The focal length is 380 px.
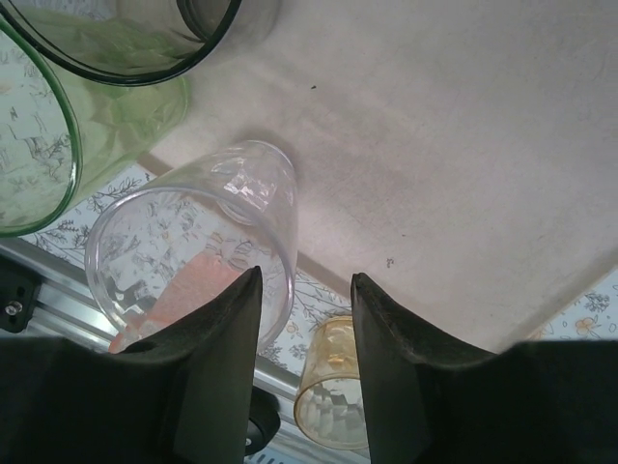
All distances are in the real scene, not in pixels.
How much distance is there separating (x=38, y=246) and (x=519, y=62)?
1.265ft

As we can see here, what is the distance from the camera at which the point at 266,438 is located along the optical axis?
1.157 ft

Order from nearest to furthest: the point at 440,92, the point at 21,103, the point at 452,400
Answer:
the point at 452,400 < the point at 440,92 < the point at 21,103

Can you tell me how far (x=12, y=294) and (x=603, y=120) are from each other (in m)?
0.471

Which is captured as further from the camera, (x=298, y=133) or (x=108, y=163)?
(x=298, y=133)

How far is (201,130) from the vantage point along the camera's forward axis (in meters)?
0.262

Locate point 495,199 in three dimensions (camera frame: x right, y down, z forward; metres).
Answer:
(0.131, -0.022, 0.269)

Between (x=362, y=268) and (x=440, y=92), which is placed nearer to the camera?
(x=440, y=92)

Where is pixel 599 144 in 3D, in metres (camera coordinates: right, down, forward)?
(0.190, -0.057, 0.248)

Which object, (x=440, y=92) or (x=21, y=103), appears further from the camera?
(x=21, y=103)

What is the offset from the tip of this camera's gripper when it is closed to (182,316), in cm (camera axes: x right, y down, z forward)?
(-5.7, 2.0, 2.2)

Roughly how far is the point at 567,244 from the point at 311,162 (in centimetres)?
19.9

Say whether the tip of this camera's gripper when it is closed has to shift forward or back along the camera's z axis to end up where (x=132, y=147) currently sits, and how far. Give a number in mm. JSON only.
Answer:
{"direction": "forward", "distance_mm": 30}

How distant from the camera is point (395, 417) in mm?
72

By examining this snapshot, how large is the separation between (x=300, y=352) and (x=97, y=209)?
20.9cm

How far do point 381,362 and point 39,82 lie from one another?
29.8cm

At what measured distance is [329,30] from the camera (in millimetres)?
231

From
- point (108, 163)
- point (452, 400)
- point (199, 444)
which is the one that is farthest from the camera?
point (108, 163)

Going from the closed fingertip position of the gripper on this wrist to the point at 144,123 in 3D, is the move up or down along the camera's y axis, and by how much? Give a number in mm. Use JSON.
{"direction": "up", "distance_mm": 72}

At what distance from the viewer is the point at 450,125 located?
0.249 m

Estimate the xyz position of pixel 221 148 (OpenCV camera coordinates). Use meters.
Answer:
(-0.062, -0.057, 0.265)

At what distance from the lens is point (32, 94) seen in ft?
0.862

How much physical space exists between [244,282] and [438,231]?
19.5 centimetres

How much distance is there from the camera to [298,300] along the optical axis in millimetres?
321

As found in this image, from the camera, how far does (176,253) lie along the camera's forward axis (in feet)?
0.577

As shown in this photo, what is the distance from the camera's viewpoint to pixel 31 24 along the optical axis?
0.380 feet

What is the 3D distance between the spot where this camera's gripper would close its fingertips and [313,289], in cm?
16.8
